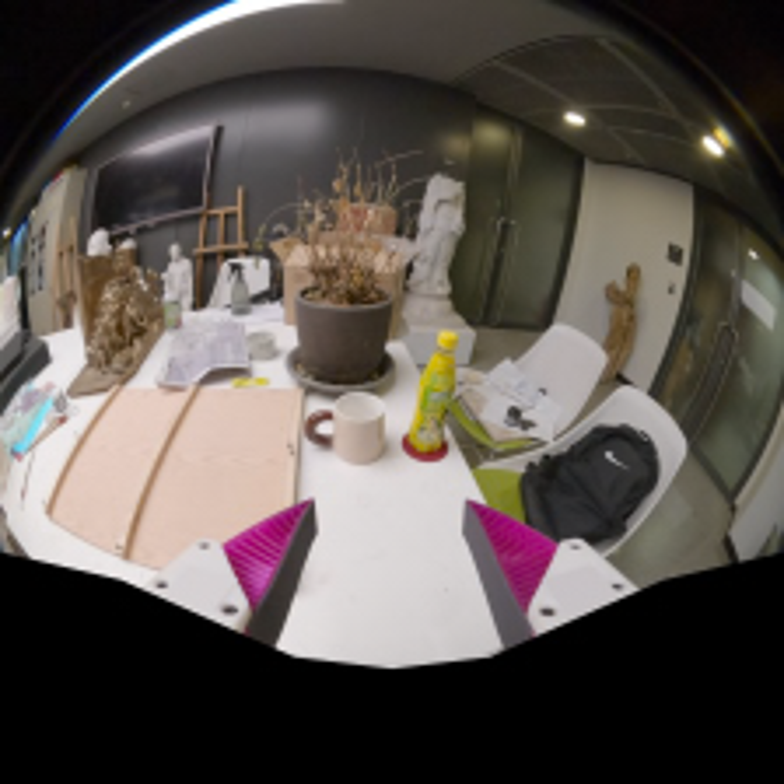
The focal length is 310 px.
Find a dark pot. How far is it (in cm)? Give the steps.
Position in the image: (337, 344)
Opposite edges: (299, 336), (383, 342)
Apparent size = √((383 − 299)² + (342 − 336)²) = 84 px
Real size ≈ 18.6 cm
Distance from the camera = focal length × real size / apparent size = 310 × 18.6 / 84 = 68.6 cm
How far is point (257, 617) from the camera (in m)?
0.064
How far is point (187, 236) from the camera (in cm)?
196.4
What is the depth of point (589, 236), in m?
2.844
